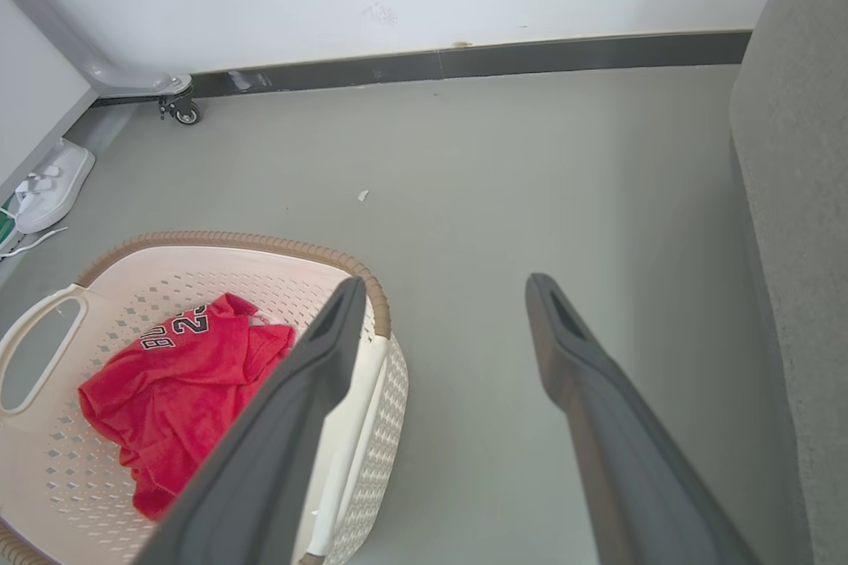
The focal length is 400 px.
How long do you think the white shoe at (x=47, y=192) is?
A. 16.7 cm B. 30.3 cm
A
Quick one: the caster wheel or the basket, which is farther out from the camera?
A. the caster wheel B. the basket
A
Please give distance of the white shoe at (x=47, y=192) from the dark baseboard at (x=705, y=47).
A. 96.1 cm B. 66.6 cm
A
